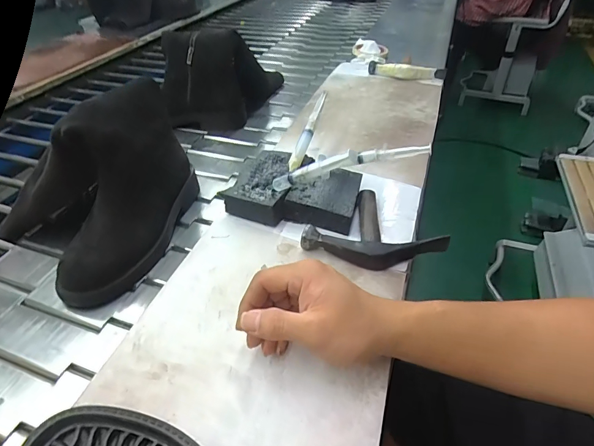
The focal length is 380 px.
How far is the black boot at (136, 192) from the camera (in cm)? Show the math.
Opposite edges: (127, 82), (122, 294)
True size ≈ 27.9 cm
Apparent size = √((127 - 122)² + (294 - 82)²) = 212 px
Distance = focal length × true size / apparent size = 380 × 27.9 / 212 = 50.0 cm
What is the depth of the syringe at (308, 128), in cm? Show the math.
Opposite edges: (324, 91), (291, 171)
True size ≈ 12.6 cm
Apparent size = √((324 - 291)² + (171 - 91)²) = 87 px
Distance = focal length × true size / apparent size = 380 × 12.6 / 87 = 55.0 cm
